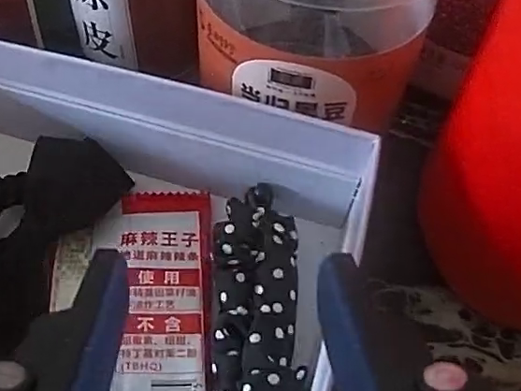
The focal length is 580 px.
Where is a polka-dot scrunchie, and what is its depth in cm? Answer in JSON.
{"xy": [252, 338], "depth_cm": 15.9}
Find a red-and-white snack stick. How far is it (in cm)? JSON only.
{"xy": [153, 365], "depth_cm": 16.9}
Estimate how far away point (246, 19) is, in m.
0.168
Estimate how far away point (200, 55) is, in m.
0.203
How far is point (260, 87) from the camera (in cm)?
18.3
